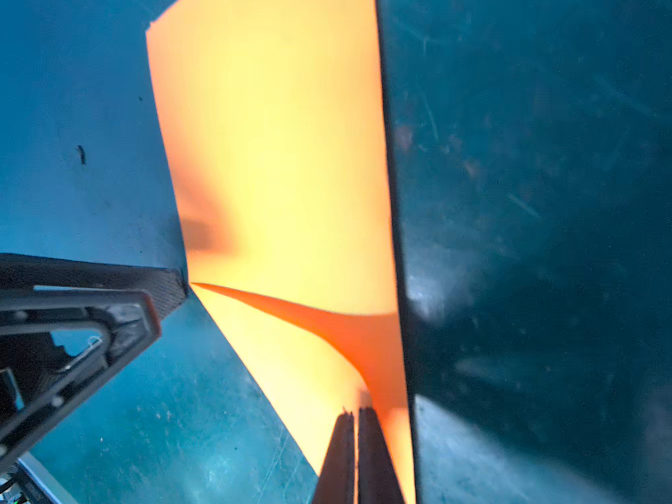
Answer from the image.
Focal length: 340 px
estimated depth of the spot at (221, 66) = 11.4 centimetres.
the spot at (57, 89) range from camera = 17.9 centimetres.
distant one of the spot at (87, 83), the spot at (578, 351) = The spot at (87, 83).
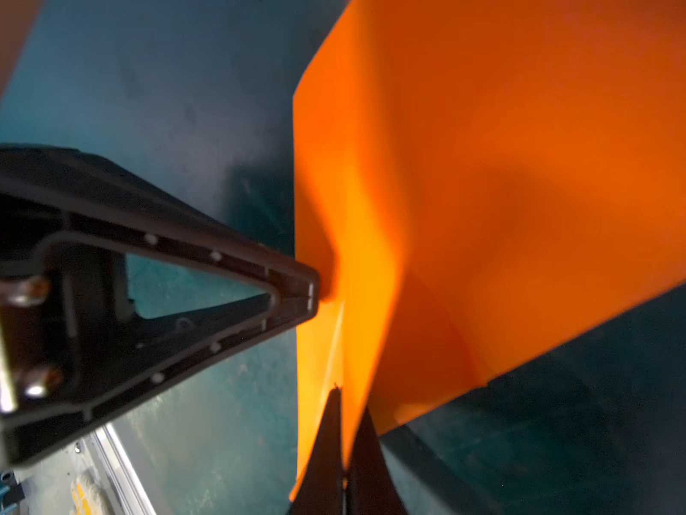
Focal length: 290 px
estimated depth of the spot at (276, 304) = 8.7 centimetres.
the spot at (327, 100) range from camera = 8.6 centimetres.
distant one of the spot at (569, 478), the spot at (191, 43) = The spot at (191, 43).
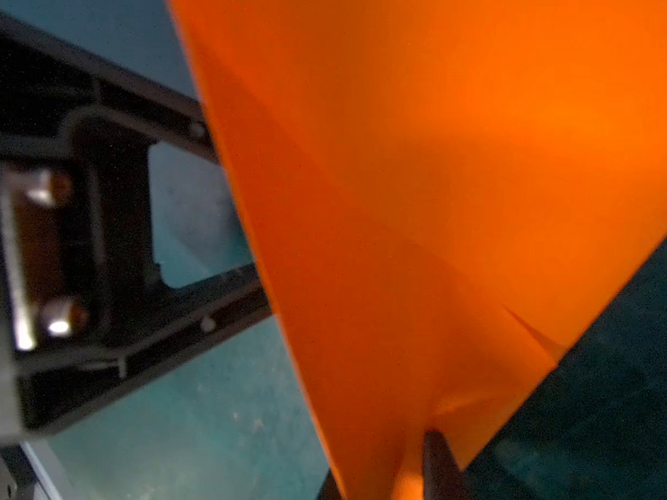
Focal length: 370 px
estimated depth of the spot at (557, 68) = 5.9 centimetres.
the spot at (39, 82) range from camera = 6.8 centimetres.
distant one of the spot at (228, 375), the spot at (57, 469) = The spot at (57, 469).
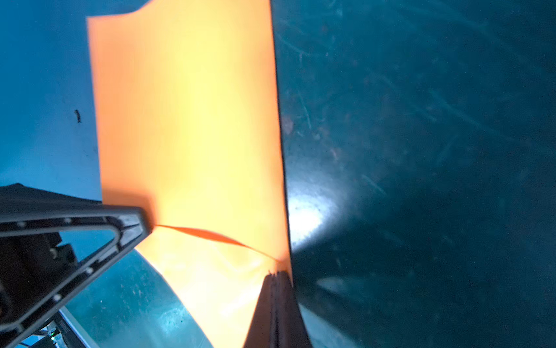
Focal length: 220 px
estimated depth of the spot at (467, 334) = 6.8 centimetres.
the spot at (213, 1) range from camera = 7.9 centimetres.
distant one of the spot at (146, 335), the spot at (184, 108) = The spot at (146, 335).
